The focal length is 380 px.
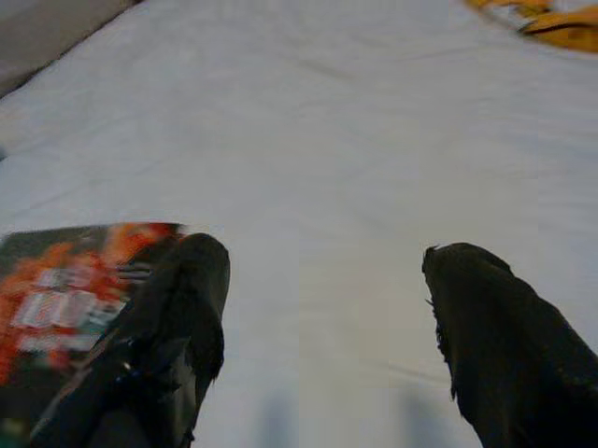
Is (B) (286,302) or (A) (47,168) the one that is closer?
(B) (286,302)

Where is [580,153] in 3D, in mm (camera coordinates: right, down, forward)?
(243, -55, 322)

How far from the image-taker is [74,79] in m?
0.565

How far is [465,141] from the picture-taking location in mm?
351

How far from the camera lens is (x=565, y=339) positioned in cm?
6.2

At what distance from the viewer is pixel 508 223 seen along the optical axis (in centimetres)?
27.2

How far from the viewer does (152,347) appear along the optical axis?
0.061 m

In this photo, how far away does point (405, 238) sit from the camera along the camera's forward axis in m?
0.271

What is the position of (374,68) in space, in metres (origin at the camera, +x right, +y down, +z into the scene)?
(0.099, -0.193, 0.489)

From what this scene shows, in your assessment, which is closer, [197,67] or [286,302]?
[286,302]

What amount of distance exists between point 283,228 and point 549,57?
417mm

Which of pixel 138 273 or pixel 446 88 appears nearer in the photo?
pixel 138 273

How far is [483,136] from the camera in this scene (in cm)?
35.3

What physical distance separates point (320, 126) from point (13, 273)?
0.293 metres

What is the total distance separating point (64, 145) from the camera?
418 mm

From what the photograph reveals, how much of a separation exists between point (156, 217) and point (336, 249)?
0.153 m

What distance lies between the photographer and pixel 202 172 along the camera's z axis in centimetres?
35.6

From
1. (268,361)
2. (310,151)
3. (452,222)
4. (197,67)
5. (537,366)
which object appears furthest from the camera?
(197,67)

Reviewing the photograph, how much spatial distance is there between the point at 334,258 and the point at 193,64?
0.433 m

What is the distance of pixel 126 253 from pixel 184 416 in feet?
0.722

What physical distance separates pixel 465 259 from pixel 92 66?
0.676m

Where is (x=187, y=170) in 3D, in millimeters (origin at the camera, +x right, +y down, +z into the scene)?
(-105, -45, 361)

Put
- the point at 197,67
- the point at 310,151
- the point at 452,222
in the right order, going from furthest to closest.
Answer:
the point at 197,67
the point at 310,151
the point at 452,222
